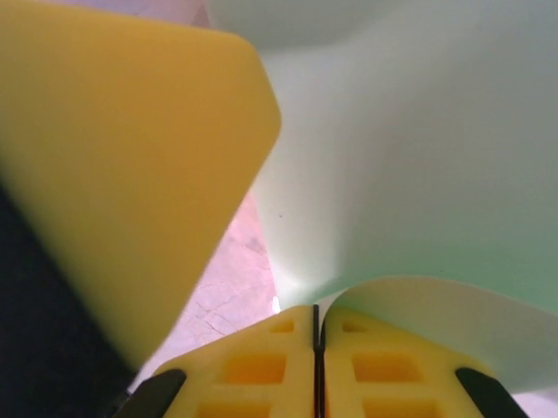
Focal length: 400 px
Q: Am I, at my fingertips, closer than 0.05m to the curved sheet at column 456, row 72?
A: No
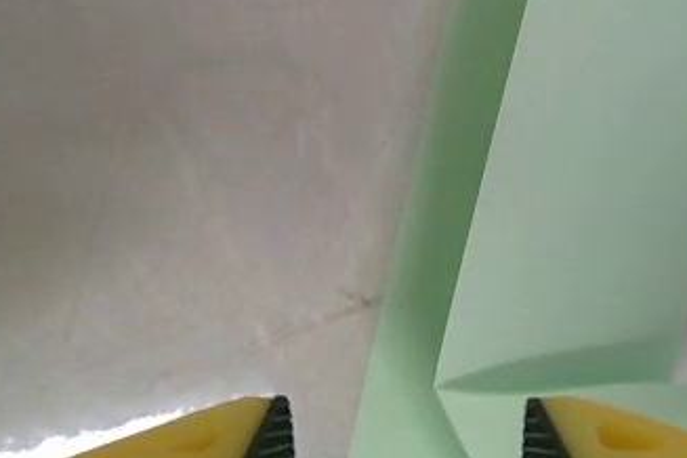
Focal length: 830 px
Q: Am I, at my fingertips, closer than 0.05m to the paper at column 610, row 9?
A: No
